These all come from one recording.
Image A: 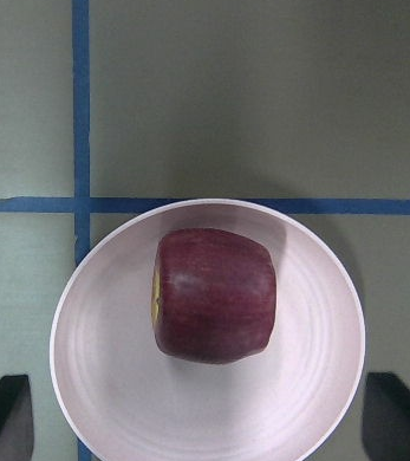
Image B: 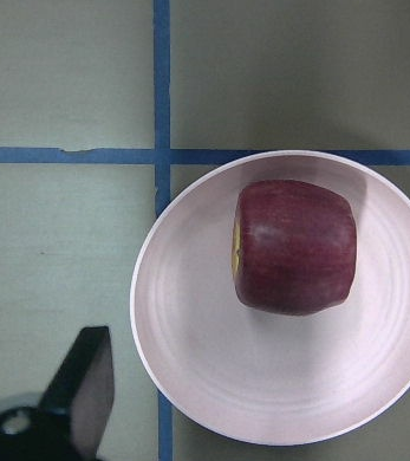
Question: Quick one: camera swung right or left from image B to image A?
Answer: Right.

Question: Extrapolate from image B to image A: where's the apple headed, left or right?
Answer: Left.

